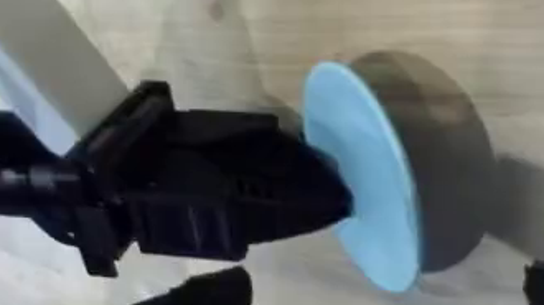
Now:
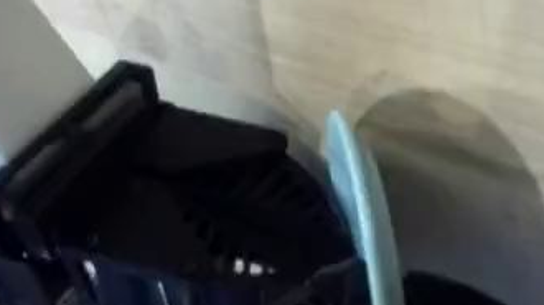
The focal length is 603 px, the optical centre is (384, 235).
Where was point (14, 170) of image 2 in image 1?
[88, 142]
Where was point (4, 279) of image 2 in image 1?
[74, 223]
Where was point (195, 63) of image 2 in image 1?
[195, 90]
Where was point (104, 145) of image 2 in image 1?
[143, 124]
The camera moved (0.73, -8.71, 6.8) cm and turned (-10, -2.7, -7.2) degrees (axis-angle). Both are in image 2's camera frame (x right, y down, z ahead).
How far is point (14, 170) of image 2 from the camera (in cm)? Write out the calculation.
Match in image 1: (88, 142)
Lens distortion: small
With the camera's turn undone = (88, 142) rotated by (10, 2.7, 7.2) degrees = (130, -3)
Parallax in y = -3 - 170 = -173 px
Pixels from centre = -3 - 235 = -238 px
Depth = (focal length * move down - pixels from centre * move ahead) / parallax = (603 * (-8.71) - (-238) * 6.8) / (-173) = (-5252.13 - (-1618.4)) / (-173) = -3633.73 / (-173) = 21.0 cm
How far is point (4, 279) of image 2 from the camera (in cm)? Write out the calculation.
Match in image 1: (74, 223)
Lens distortion: small
With the camera's turn undone = (74, 223) rotated by (10, 2.7, 7.2) degrees = (113, 81)
Parallax in y = 81 - 279 = -198 px
Pixels from centre = 81 - 235 = -154 px
Depth = (focal length * move down - pixels from centre * move ahead) / parallax = (603 * (-8.71) - (-154) * 6.8) / (-198) = (-5252.13 - (-1047.2)) / (-198) = -4204.93 / (-198) = 21.2 cm
